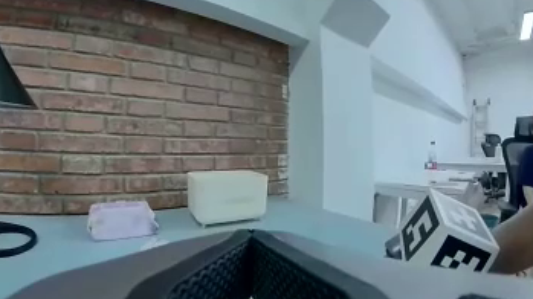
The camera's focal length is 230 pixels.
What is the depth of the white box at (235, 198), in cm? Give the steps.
True size ≈ 20.9 cm
Opposite edges: (188, 198), (266, 198)
Apparent size = 266 - 188 = 78 px
Distance = focal length · true size / apparent size = 230 · 20.9 / 78 = 61.6 cm
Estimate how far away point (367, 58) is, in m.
1.070
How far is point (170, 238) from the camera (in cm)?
46.7
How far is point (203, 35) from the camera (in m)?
0.791
